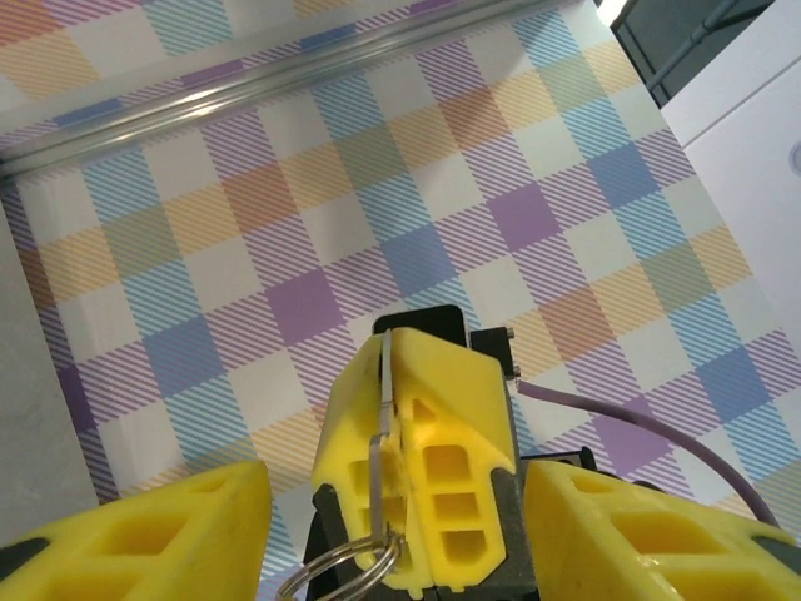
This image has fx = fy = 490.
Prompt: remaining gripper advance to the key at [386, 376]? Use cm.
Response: 2.3 cm

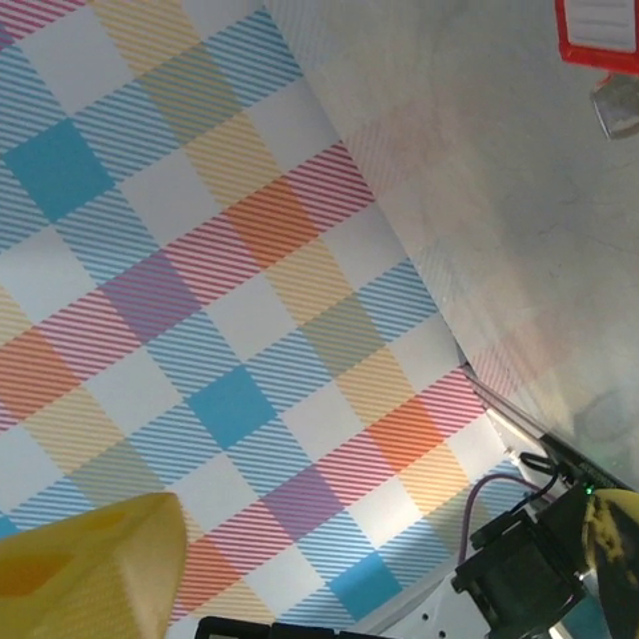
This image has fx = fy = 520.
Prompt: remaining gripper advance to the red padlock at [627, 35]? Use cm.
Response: 9.6 cm

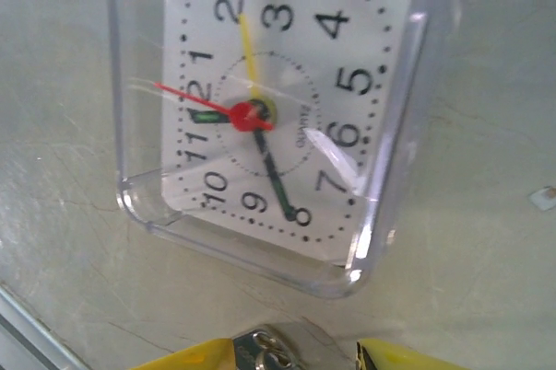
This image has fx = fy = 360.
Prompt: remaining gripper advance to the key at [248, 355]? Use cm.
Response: 2.0 cm

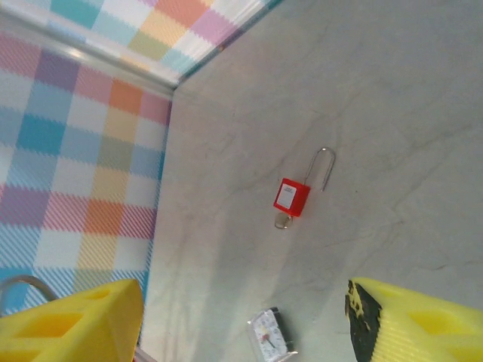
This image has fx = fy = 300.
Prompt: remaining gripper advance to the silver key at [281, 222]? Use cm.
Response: 29.7 cm

